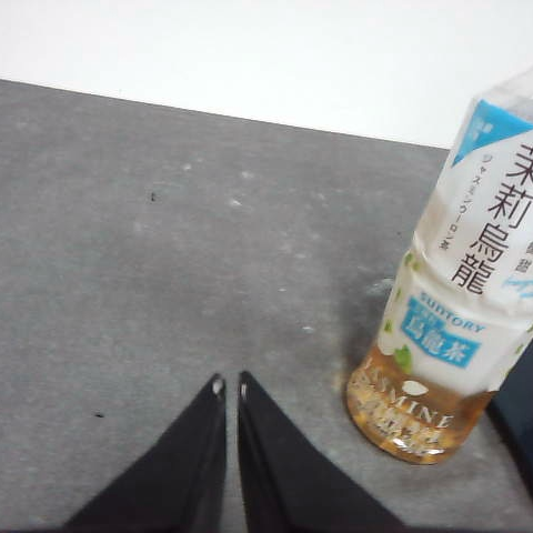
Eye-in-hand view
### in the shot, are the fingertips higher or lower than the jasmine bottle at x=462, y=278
lower

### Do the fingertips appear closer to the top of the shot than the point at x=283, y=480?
yes

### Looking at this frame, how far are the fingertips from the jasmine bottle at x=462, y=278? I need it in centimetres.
roughly 12.4cm

